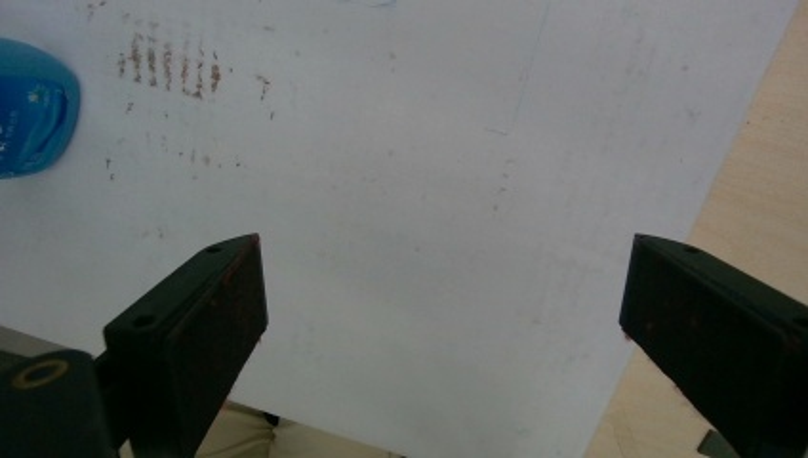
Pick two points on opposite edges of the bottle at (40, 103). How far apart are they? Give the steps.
Actual span ≈ 7.8 cm
Endpoints: (40, 50), (40, 170)
Span in the image = 170 - 50 = 120 px
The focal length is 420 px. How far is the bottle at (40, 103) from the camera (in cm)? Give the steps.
Distance from the camera = focal length · actual span / span in the image = 420 · 7.8 / 120 = 27.3 cm
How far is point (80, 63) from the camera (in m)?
0.277
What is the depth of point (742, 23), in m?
0.221
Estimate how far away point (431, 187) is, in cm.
26.6
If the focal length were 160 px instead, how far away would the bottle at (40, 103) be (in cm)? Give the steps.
Distance from the camera = focal length · actual span / span in the image = 160 · 7.8 / 120 = 10.4 cm
